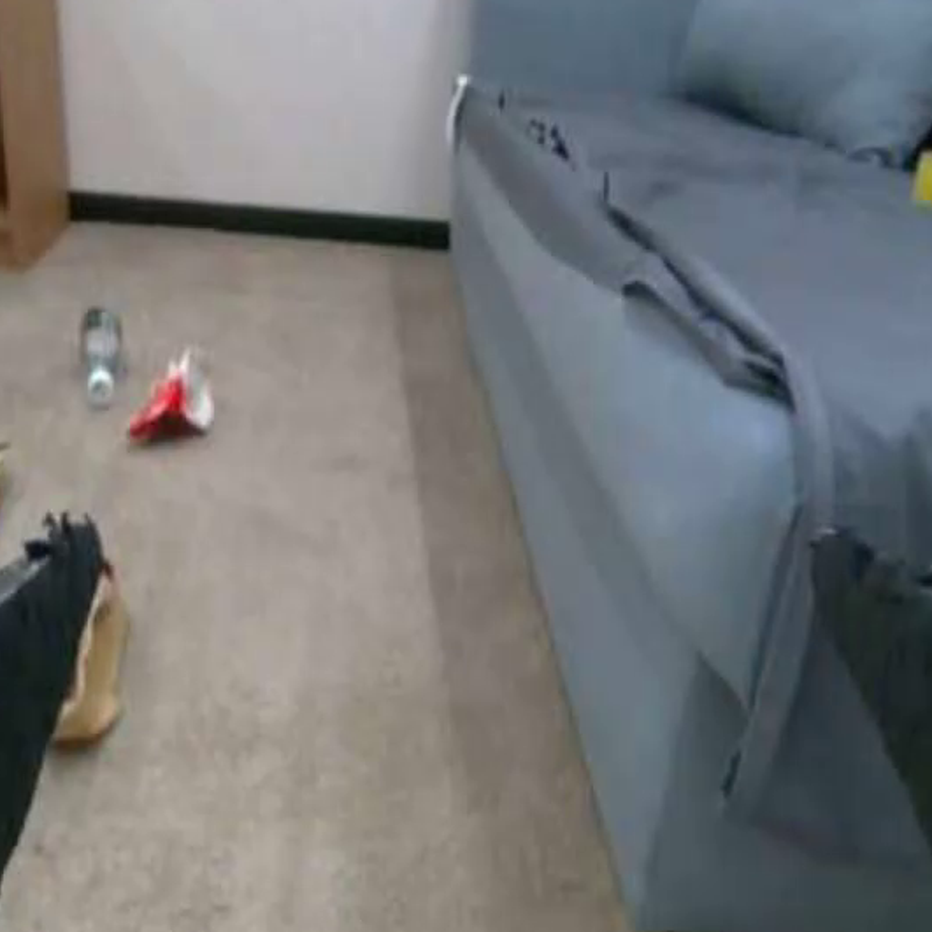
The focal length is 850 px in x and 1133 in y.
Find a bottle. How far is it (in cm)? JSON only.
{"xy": [99, 334], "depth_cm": 120.8}
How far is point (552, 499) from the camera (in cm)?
81.7
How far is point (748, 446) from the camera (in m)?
0.445
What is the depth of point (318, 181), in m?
1.855
